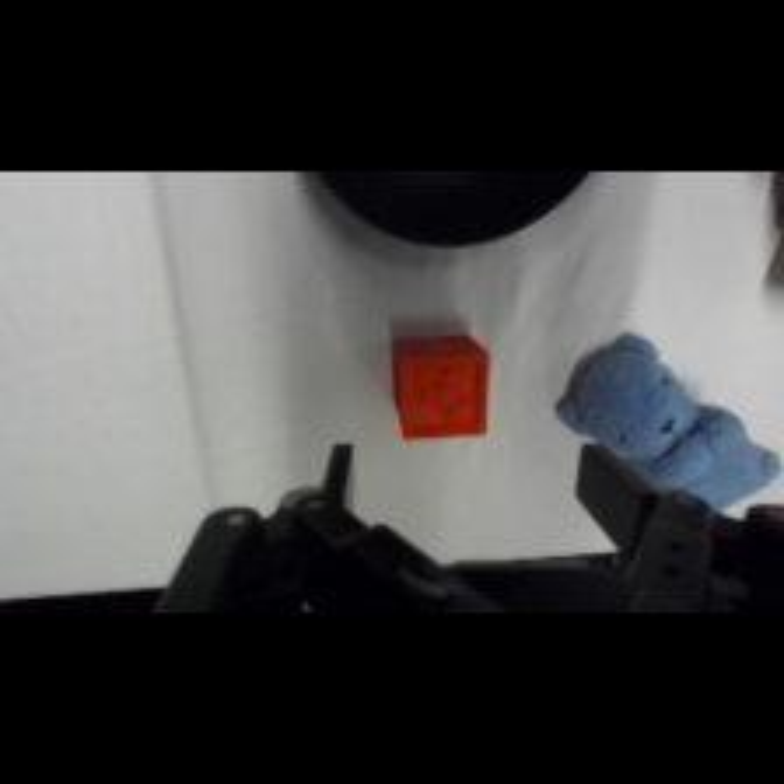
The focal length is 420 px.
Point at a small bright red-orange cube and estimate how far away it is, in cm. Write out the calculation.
Pixel: (442, 386)
Endpoints: (397, 388), (488, 388)
Span in the image = 488 - 397 = 91 px
Physical span ≈ 5.6 cm
Distance = focal length * physical span / span in the image = 420 * 5.6 / 91 = 25.8 cm
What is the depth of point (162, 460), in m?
0.332
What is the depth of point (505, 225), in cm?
22.8
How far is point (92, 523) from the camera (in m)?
0.350
